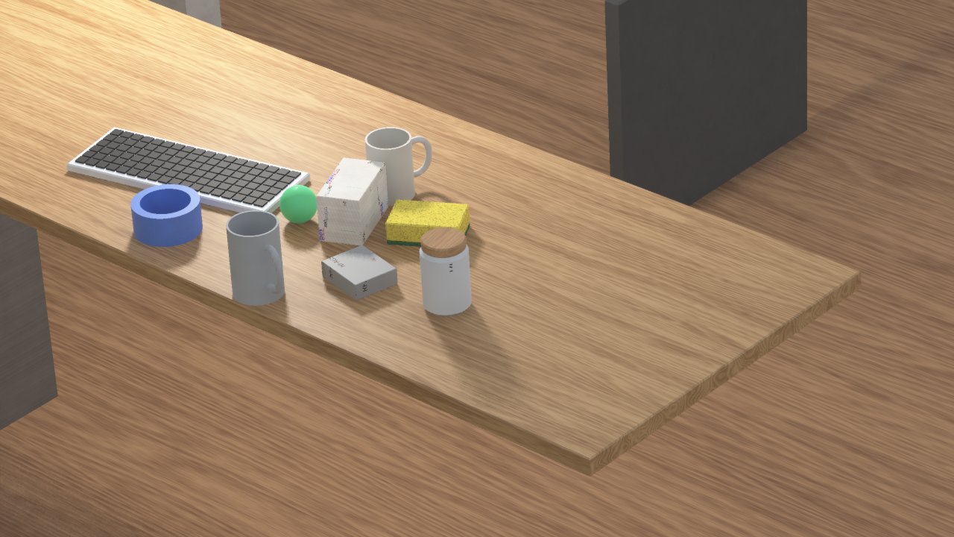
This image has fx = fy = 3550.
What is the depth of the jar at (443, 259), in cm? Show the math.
Actual size ≈ 12.5 cm
Endpoints: (442, 227), (447, 315)
Size in pixels = sqrt((447 - 442)^2 + (315 - 227)^2) = 88 px
Depth = focal length * actual size / size in pixels = 3550 * 12.5 / 88 = 504.3 cm
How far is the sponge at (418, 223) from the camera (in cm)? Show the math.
Actual size ≈ 12.1 cm
Endpoints: (386, 221), (469, 227)
Size in pixels = sqrt((469 - 386)^2 + (227 - 221)^2) = 83 px
Depth = focal length * actual size / size in pixels = 3550 * 12.1 / 83 = 517.5 cm
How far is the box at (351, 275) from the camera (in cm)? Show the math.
Actual size ≈ 8.3 cm
Endpoints: (333, 283), (386, 261)
Size in pixels = sqrt((386 - 333)^2 + (283 - 261)^2) = 57 px
Depth = focal length * actual size / size in pixels = 3550 * 8.3 / 57 = 516.9 cm
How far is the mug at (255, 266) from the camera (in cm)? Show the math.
Actual size ≈ 13.7 cm
Endpoints: (251, 210), (259, 305)
Size in pixels = sqrt((259 - 251)^2 + (305 - 210)^2) = 95 px
Depth = focal length * actual size / size in pixels = 3550 * 13.7 / 95 = 511.9 cm
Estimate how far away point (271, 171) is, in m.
5.384
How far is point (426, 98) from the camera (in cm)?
761.2
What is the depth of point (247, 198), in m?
5.315
